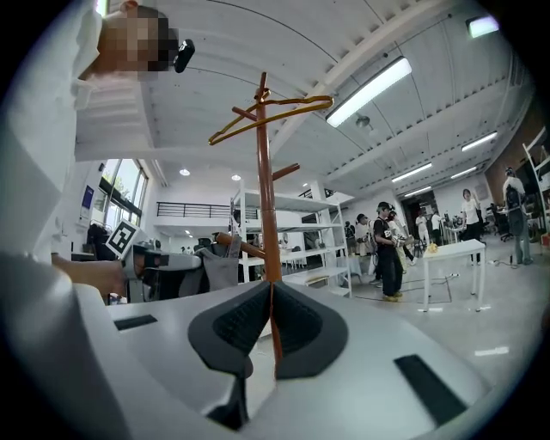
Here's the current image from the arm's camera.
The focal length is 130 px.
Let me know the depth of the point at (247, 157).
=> 235.6 cm
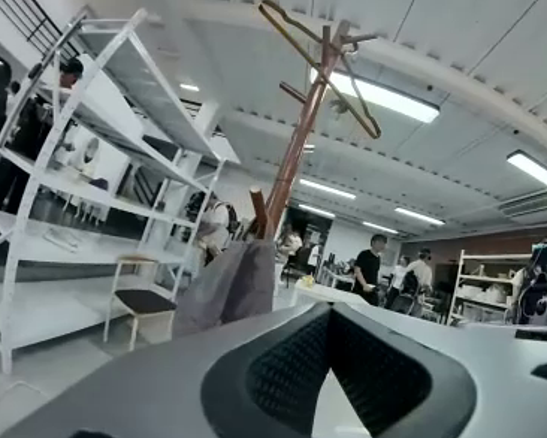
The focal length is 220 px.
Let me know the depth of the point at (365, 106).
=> 48.0 cm
